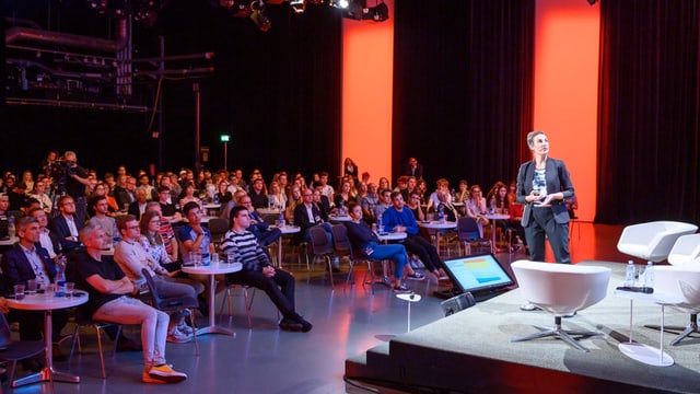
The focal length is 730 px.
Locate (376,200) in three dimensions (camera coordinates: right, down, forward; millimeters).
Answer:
(438, 63, 11961)

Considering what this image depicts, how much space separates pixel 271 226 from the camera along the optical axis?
32.5 ft

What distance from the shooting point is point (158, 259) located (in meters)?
6.84

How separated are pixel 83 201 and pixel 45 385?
597 cm

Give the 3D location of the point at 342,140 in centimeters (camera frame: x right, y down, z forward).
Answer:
(-19, -147, 1911)

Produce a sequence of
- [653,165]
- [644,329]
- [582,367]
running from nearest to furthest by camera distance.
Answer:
1. [582,367]
2. [644,329]
3. [653,165]

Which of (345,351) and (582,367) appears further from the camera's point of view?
(345,351)

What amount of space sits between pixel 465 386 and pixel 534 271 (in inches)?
33.5

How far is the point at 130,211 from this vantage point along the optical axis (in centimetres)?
958

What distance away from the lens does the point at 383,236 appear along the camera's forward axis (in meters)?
8.87

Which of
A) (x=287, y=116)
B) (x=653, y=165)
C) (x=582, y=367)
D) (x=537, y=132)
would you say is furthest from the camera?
(x=287, y=116)

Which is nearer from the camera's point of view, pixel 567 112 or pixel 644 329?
pixel 644 329

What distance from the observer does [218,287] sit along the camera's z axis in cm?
690

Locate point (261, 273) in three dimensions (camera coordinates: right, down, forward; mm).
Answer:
(-829, 716, 6895)

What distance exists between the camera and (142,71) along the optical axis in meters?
18.2

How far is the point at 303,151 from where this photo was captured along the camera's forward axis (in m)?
19.7

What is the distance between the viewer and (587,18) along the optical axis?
619 inches

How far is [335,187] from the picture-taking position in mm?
19188

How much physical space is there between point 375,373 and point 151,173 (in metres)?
15.5

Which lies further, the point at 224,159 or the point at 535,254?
the point at 224,159

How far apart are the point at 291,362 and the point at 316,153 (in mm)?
13874

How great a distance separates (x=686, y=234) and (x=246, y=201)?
4.97m

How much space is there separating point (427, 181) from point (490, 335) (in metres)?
12.6
